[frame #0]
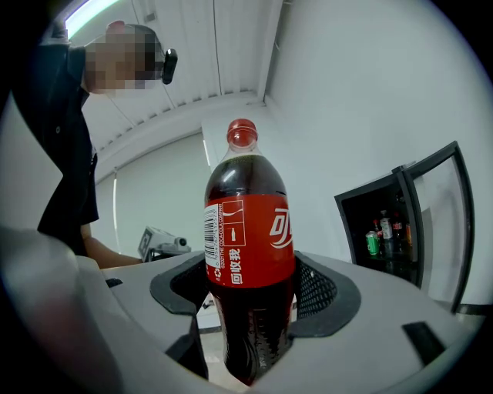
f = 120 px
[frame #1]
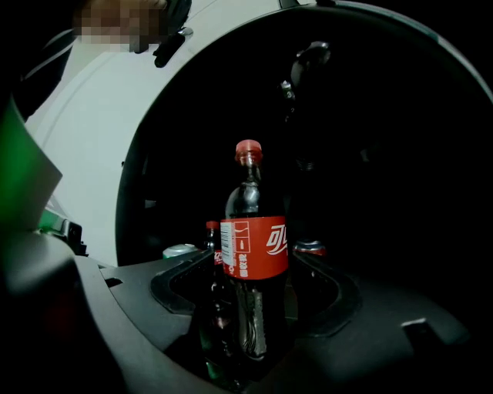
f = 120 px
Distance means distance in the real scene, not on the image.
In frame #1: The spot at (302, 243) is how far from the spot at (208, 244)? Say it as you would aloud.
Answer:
Nineteen centimetres
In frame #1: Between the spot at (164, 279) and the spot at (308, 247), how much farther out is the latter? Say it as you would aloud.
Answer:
Twelve centimetres
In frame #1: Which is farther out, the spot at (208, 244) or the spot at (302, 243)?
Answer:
The spot at (208, 244)
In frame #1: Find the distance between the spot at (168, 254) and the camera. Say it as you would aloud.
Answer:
Fifteen centimetres
